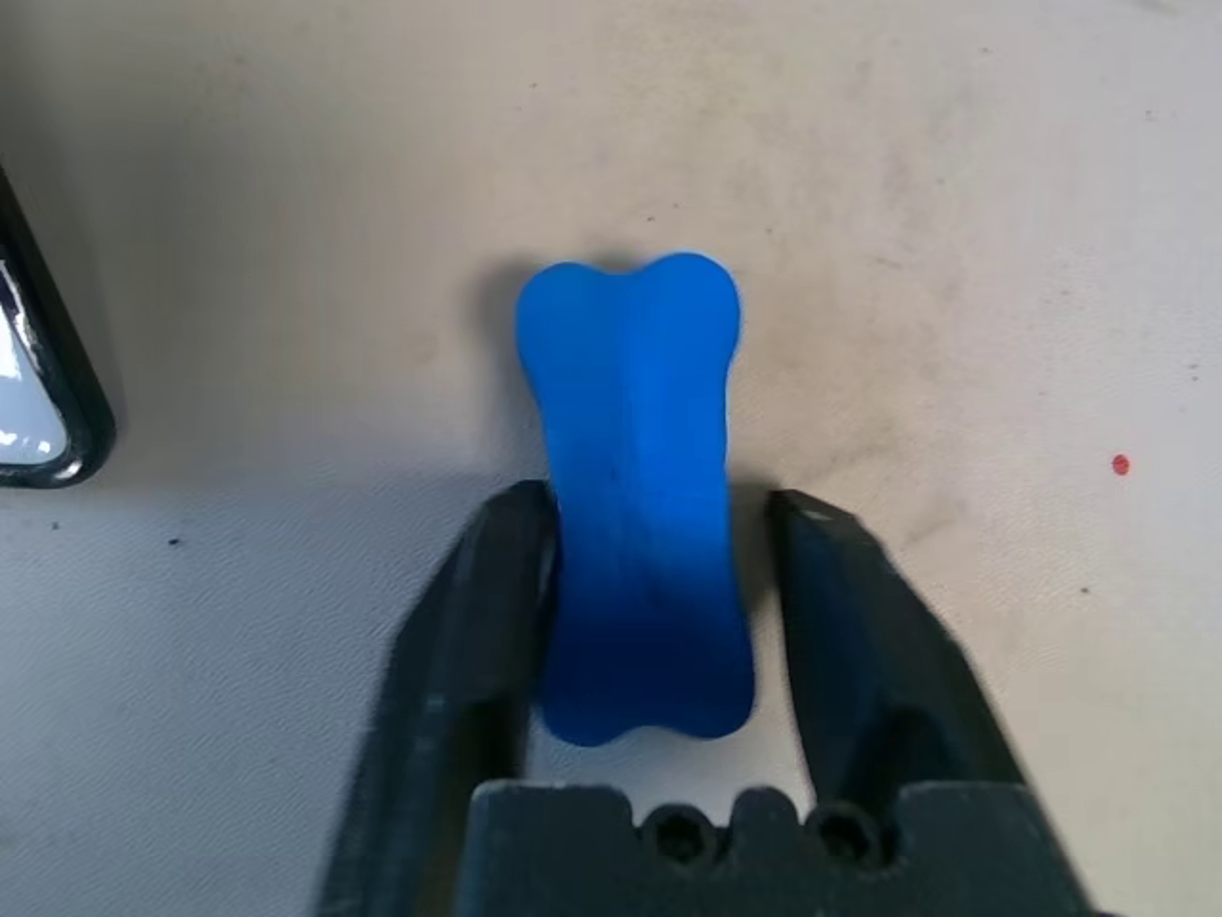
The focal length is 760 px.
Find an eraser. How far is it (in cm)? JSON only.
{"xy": [638, 539], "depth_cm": 10.7}
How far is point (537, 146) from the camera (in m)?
0.127
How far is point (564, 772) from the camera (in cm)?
13.1
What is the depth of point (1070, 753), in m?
0.134
